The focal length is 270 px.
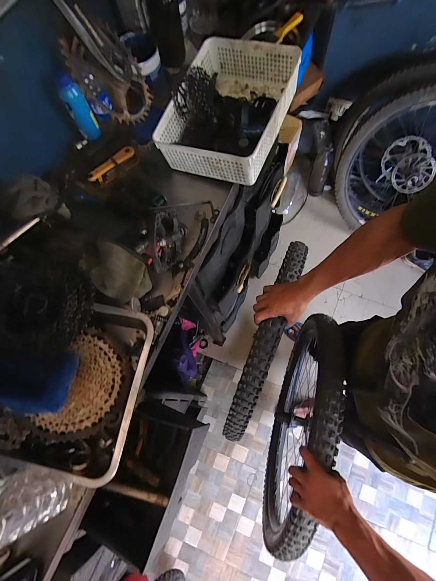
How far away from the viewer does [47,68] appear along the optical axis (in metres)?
0.645

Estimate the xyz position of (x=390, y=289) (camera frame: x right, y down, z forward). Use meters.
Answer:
(0.867, 0.005, 1.296)

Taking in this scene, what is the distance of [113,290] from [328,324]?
601 millimetres

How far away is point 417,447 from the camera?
0.298 m

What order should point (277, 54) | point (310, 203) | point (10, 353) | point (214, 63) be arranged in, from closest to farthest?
point (10, 353)
point (277, 54)
point (214, 63)
point (310, 203)

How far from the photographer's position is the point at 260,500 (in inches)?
44.56

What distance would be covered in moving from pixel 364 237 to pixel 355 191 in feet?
4.438

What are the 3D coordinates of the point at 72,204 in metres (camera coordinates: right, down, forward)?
(-0.323, -0.186, 0.687)

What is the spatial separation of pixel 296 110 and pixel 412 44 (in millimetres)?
478

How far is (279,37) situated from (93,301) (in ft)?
2.846

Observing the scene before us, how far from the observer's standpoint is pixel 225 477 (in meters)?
1.178

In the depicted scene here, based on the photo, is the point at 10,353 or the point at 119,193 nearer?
the point at 10,353

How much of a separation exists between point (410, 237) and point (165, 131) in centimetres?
58.1

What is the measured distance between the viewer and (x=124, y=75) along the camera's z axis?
0.473 m

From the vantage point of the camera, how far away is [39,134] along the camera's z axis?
2.232ft

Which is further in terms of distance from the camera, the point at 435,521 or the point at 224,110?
the point at 435,521

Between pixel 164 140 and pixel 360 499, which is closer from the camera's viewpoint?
pixel 164 140

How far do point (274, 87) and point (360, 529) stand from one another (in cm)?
98.7

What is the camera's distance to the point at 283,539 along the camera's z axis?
0.555m

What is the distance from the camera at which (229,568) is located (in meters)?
1.053

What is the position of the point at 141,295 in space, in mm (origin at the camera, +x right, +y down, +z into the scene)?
(-154, 19, 593)

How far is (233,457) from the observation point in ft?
3.963

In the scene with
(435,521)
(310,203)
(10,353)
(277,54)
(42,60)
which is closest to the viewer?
(10,353)
